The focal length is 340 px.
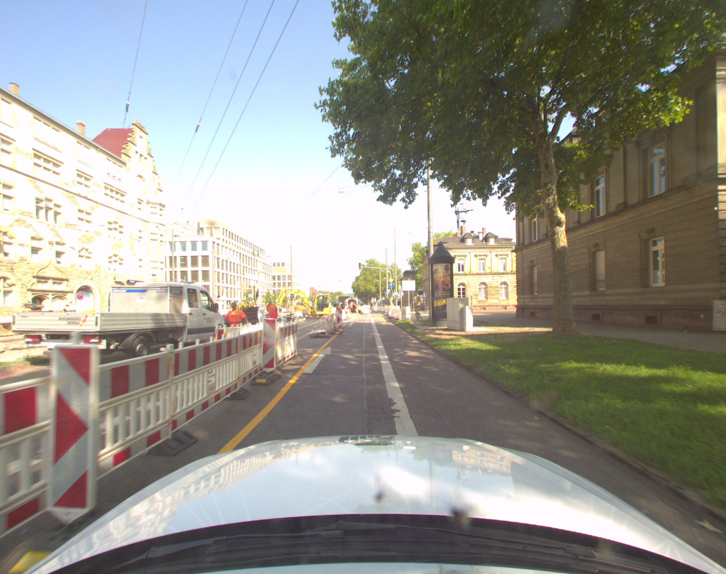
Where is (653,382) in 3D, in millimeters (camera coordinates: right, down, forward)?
(4613, 1501, 5411)

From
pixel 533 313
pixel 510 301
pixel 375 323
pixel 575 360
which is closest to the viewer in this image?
pixel 575 360

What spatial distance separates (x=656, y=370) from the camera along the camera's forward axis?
629cm

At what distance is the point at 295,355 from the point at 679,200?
51.5ft

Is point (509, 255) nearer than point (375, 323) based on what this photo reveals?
No

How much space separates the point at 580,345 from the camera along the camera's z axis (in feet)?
31.3

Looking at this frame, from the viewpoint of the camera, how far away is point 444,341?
12.8 metres

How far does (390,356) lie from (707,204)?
41.8 ft

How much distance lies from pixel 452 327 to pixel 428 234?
10477mm

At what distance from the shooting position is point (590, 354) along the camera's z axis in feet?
26.7

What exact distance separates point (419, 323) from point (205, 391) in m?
21.2

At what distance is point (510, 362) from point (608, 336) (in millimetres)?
5537

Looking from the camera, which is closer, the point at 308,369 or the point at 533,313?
the point at 308,369

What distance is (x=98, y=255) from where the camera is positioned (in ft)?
119

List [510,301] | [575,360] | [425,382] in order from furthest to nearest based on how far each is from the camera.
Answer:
1. [510,301]
2. [575,360]
3. [425,382]

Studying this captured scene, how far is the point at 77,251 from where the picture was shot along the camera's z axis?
111ft

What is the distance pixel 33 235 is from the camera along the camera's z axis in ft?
96.0

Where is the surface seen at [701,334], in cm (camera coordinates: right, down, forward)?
(1116, 156, 1130)

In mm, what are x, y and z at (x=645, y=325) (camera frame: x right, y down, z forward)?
(12354, 1683, 15002)

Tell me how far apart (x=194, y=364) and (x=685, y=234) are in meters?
17.3

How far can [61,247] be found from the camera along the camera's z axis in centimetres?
3214

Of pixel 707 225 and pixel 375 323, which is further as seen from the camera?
pixel 375 323

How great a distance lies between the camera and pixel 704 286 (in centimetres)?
1251
